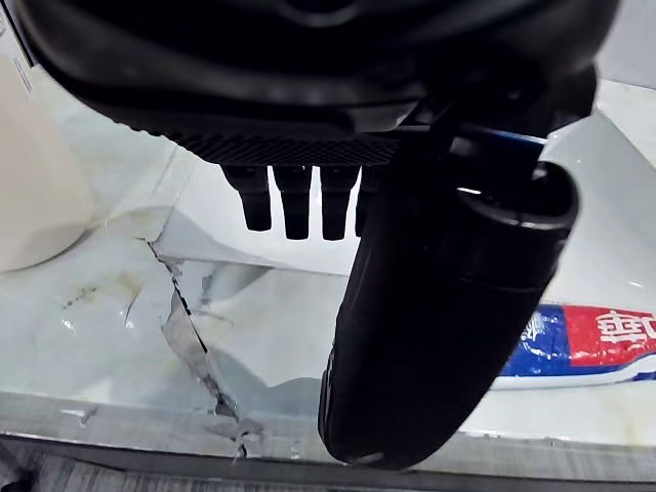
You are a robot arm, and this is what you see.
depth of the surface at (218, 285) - 17.5 centimetres
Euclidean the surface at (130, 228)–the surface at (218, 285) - 7.1 centimetres
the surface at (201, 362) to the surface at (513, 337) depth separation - 8.8 centimetres
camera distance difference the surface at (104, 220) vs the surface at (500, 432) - 4.0 centimetres
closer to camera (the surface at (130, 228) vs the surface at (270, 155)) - the surface at (270, 155)
